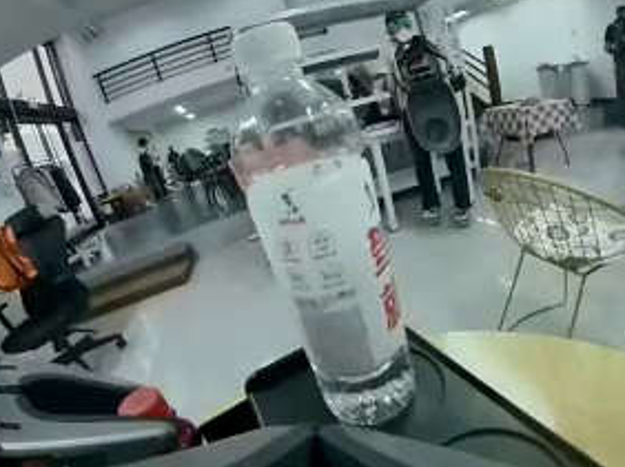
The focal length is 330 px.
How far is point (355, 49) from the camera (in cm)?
259.6
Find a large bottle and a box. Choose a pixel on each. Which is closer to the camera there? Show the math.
Large bottle: pixel (324, 248), depth ≈ 15.1 cm
Box: pixel (501, 417), depth ≈ 17.7 cm
Depths: 15.1 < 17.7
Answer: large bottle
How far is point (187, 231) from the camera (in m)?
3.630
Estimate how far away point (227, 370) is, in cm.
166.2
